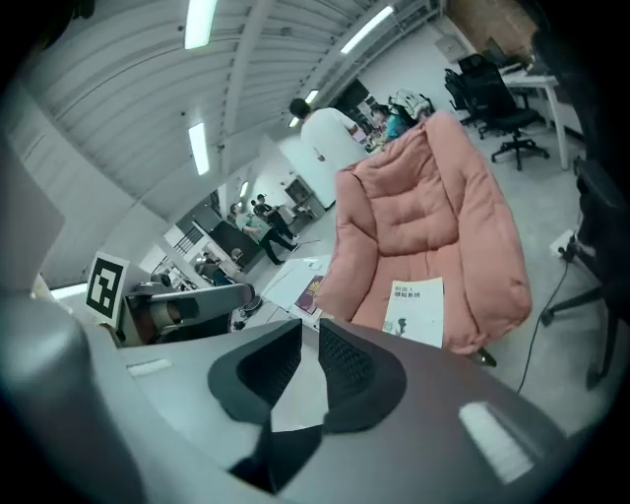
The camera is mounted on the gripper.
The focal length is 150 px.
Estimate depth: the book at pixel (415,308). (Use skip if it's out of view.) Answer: Somewhere near 0.41 m.
